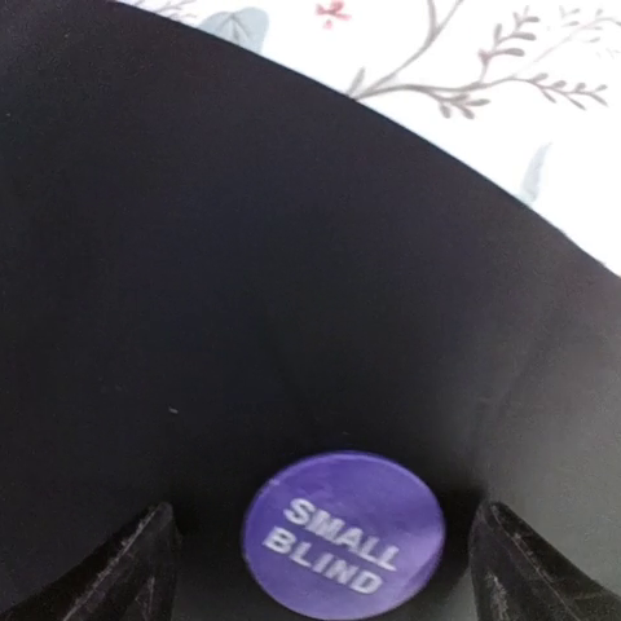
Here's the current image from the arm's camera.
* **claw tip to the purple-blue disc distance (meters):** 0.006
